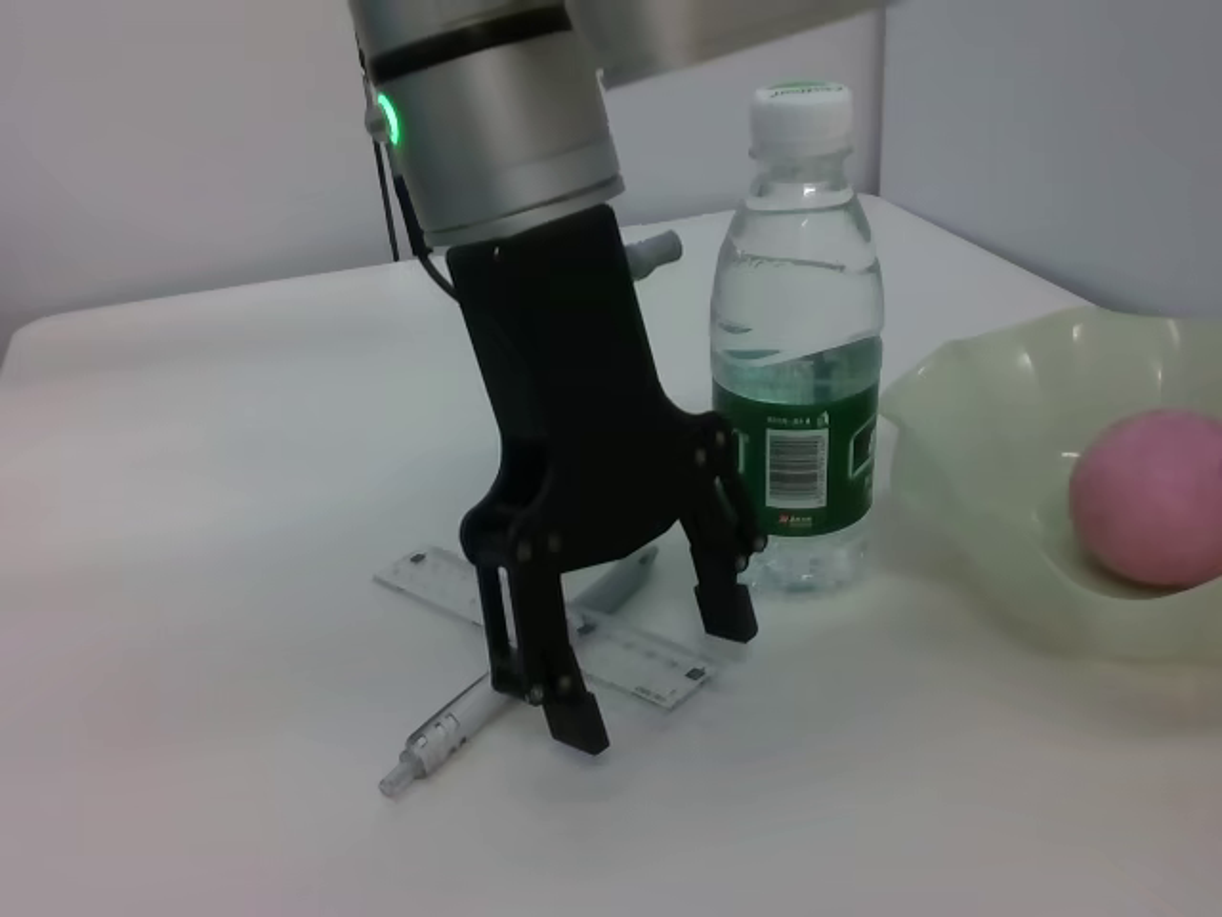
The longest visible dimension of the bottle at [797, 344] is 17.6 cm.
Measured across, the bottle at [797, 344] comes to 5.7 cm.
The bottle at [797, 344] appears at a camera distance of 38.1 cm.
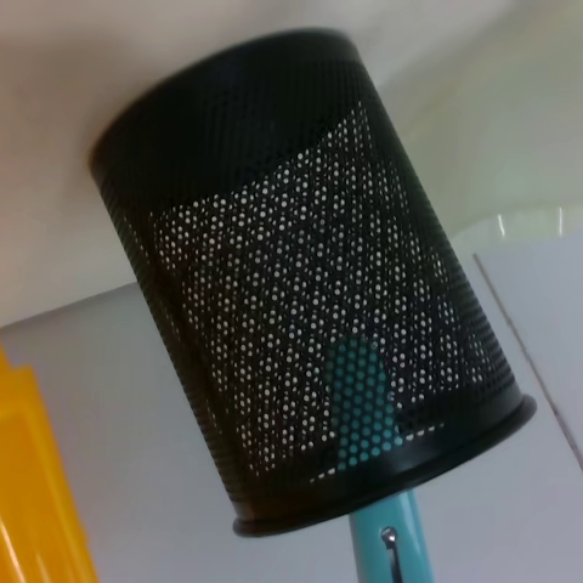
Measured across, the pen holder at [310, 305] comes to 7.5 cm.
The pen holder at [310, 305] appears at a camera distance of 16.2 cm.
